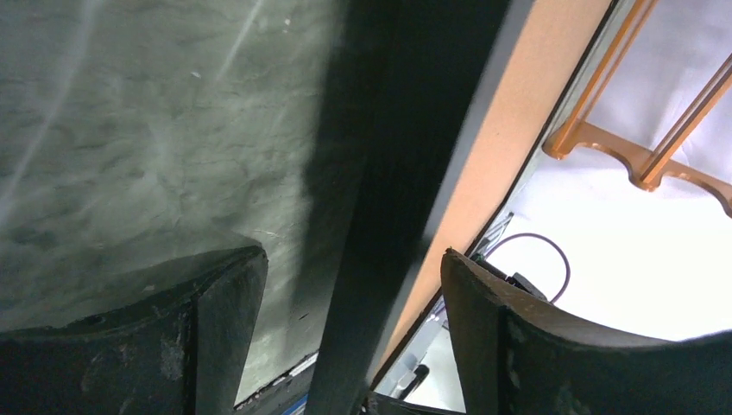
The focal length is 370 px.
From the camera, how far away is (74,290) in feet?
0.315

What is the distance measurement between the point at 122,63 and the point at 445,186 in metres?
0.086

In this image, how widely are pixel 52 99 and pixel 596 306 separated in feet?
2.979

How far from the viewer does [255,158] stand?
4.75 inches

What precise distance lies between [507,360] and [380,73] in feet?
0.374

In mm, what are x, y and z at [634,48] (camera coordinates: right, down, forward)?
(476, -285, 652)

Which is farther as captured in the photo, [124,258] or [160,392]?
[124,258]

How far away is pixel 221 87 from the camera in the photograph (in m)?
0.097

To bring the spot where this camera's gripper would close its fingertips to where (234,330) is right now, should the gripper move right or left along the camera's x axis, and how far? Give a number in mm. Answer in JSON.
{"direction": "left", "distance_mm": 35}

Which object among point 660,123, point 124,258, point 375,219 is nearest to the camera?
point 124,258

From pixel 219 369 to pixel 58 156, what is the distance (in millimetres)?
67

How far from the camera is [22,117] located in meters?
0.068

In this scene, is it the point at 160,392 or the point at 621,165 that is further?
the point at 621,165

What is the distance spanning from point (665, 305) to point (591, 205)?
22.7 cm

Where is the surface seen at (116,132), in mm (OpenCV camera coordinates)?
(-56, -17, 83)

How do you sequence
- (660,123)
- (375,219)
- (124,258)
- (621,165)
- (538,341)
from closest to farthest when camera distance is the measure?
(538,341)
(124,258)
(375,219)
(660,123)
(621,165)

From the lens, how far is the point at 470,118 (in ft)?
0.329

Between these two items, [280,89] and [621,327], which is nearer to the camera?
[280,89]

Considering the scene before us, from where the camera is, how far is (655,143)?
65.7cm

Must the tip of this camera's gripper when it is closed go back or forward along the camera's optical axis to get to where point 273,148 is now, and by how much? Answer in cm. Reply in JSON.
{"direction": "back", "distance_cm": 2.5}

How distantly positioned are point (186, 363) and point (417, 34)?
10.1cm

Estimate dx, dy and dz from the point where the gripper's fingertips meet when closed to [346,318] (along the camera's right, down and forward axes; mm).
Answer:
(-2, 29, 12)

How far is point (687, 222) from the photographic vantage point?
66.3 cm

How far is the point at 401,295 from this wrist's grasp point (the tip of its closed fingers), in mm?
26

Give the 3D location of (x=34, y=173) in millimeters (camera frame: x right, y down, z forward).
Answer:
(-67, -7, 75)

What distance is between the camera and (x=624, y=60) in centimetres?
66.3

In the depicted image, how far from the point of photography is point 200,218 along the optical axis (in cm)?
11.7
